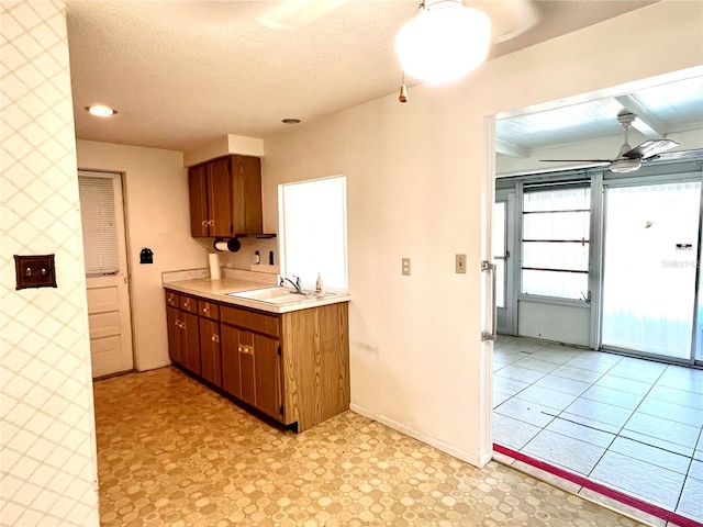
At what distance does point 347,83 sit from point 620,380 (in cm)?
364

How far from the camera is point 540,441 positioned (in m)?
2.60

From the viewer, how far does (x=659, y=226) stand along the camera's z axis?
422cm

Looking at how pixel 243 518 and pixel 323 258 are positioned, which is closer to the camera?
pixel 243 518

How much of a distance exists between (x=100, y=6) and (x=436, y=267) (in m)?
2.04

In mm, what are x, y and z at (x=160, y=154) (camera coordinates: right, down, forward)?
(-2015, -1156, 4152)

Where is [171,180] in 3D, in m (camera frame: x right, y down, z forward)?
(-1.95, -0.90, 4.26)

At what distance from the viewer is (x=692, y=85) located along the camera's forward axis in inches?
106

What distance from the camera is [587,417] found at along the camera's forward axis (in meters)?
2.96

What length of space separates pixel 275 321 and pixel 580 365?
3375 mm

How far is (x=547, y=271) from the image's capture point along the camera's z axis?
5090 millimetres

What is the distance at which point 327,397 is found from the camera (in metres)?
2.95

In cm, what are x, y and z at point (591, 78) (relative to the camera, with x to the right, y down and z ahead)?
(110, -85, 180)

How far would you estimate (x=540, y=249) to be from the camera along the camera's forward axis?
513 cm

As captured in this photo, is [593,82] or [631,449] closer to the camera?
[593,82]

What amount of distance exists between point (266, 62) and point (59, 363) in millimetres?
1675

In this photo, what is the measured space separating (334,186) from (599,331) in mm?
3654

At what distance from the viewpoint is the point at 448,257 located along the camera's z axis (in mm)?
2389

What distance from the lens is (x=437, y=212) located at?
242 centimetres

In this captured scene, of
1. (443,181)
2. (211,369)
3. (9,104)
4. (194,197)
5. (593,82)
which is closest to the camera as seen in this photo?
(9,104)

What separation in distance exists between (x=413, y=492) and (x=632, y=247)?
12.8ft

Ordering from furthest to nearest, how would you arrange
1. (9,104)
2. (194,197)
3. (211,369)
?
(194,197), (211,369), (9,104)
